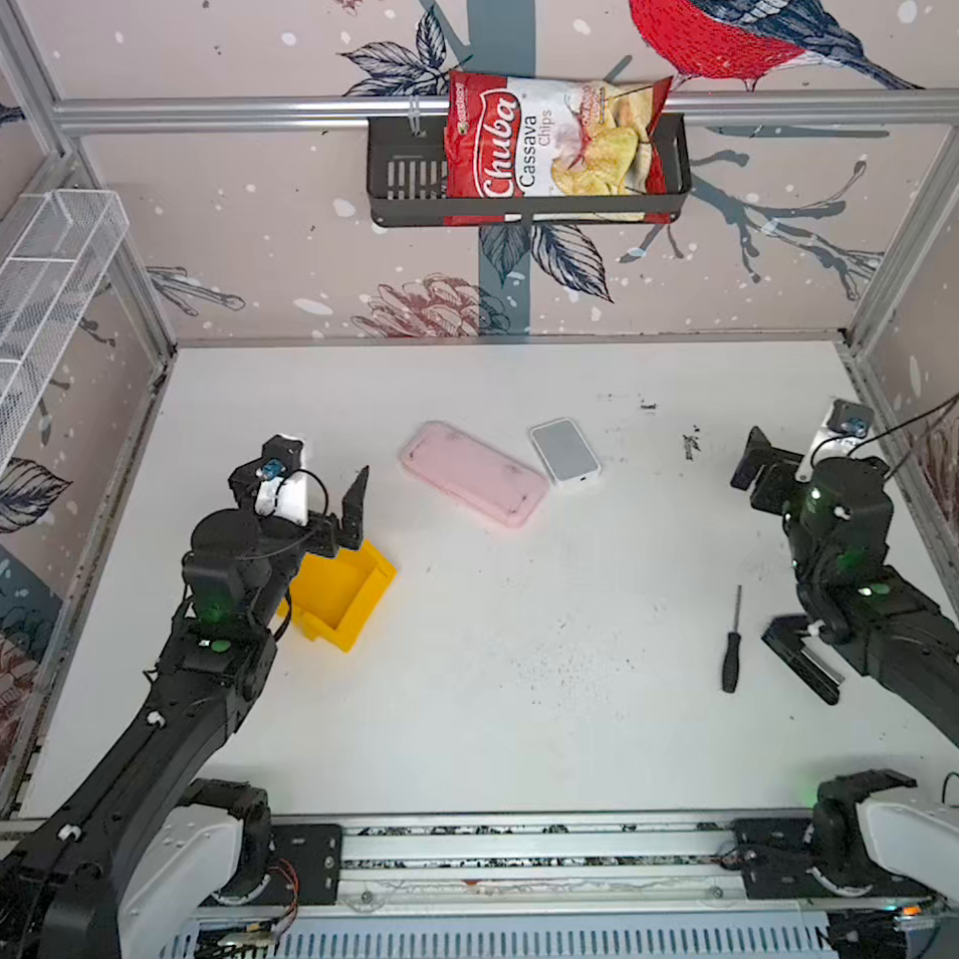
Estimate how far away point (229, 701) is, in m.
0.58
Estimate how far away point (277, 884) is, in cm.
73.1
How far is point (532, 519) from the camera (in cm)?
101.5
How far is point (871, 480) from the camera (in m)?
0.64
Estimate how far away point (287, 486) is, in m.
0.68
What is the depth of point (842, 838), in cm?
66.1
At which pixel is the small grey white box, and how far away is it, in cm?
(565, 455), 106.2 cm
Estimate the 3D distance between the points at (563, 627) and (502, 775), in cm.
18.8
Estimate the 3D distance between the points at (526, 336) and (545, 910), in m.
0.83
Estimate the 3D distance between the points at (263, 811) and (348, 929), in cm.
16.3
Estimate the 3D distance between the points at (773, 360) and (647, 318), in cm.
21.8
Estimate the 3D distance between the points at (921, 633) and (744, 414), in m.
0.58
